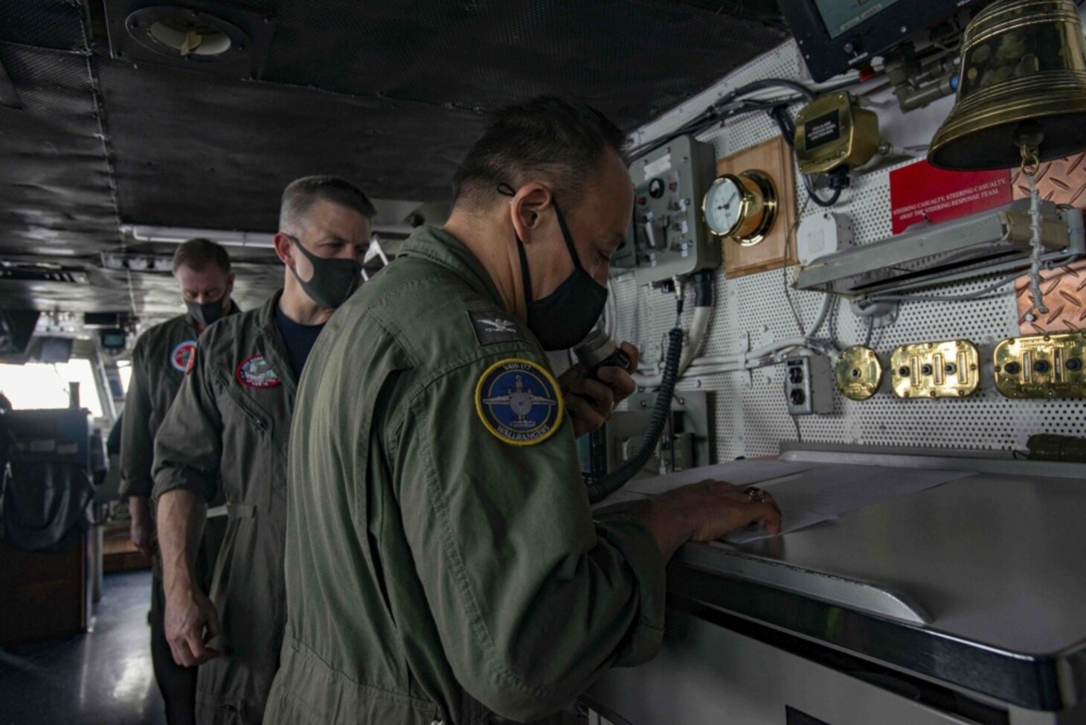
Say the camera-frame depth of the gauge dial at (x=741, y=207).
1.64 m.
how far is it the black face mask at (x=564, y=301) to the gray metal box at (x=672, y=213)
0.89 m.
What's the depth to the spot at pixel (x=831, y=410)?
1.52 m.
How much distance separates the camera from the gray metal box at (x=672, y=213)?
1.85 m.
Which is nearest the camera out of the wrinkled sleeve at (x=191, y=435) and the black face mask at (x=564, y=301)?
The black face mask.
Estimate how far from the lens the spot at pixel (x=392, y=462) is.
0.83 m.
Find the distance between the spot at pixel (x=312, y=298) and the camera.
1.59 m.
